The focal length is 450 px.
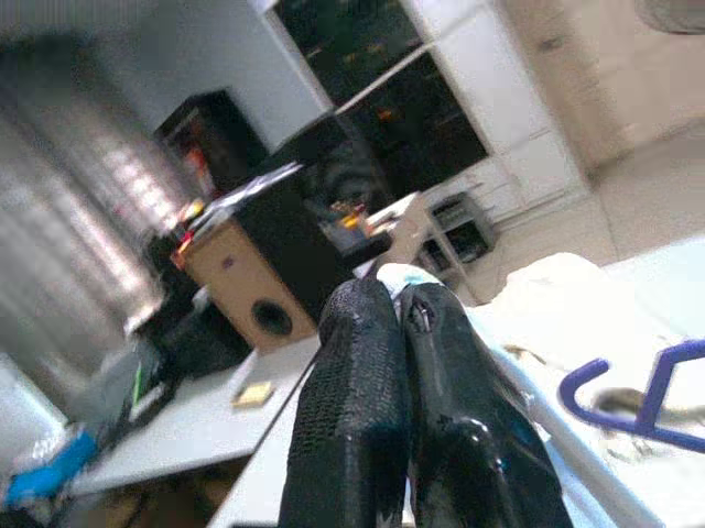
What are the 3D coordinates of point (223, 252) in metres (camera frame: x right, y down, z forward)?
(-0.308, -0.031, 1.038)

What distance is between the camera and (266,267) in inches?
39.75

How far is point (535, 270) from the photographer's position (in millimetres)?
606

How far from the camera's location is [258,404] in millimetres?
887

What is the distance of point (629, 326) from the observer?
0.446 meters

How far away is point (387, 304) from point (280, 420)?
754 mm

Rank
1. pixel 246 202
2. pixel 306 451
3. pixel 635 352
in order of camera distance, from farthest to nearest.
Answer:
1. pixel 246 202
2. pixel 635 352
3. pixel 306 451

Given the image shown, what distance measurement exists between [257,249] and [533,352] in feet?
2.209

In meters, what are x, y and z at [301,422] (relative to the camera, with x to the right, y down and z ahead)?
(-0.008, 0.022, 0.063)

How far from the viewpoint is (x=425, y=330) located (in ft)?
0.243

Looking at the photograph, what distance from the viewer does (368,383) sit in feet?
0.208

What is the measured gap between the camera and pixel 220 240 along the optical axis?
1.017 meters

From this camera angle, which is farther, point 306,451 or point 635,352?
point 635,352

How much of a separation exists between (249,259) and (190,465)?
439mm

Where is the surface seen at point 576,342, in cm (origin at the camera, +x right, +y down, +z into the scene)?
(22.6, 7.9, 45.6)

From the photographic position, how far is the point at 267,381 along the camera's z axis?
0.955 meters

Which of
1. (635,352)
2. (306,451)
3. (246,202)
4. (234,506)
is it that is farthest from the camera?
(246,202)

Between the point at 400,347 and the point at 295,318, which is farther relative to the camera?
the point at 295,318

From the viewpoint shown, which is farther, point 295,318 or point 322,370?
point 295,318

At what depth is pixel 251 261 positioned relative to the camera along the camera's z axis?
1.020m

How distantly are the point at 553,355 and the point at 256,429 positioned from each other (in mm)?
573

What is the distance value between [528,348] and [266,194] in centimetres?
73.7

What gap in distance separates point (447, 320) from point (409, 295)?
1.4 cm
